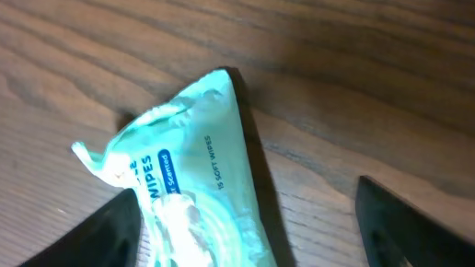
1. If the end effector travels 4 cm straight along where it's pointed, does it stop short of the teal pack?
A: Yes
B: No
B
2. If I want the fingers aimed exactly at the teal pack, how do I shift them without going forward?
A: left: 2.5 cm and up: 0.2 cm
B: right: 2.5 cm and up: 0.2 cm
A
